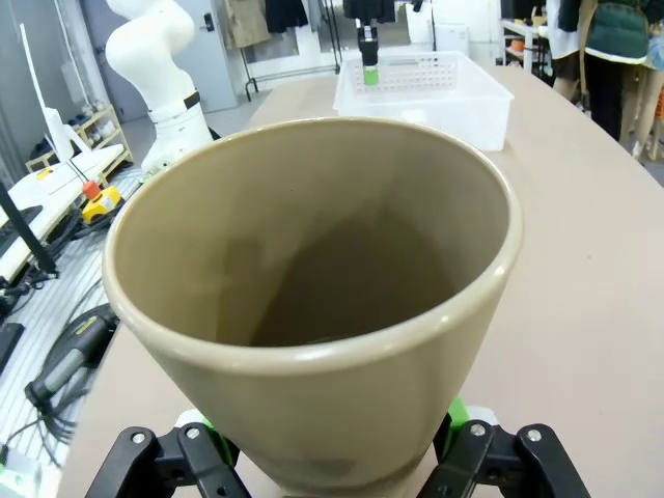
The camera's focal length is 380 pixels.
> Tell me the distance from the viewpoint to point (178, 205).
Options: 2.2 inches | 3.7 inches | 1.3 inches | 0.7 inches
3.7 inches
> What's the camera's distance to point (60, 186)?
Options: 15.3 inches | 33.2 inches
33.2 inches
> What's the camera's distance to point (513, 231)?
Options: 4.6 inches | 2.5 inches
2.5 inches
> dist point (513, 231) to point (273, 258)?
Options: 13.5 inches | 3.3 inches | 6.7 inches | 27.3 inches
3.3 inches
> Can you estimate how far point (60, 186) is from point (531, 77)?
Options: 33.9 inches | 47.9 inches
47.9 inches
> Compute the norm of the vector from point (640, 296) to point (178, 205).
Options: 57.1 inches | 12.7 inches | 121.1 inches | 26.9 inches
12.7 inches
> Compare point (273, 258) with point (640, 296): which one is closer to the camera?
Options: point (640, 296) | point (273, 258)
point (273, 258)
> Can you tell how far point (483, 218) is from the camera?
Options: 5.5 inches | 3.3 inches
3.3 inches
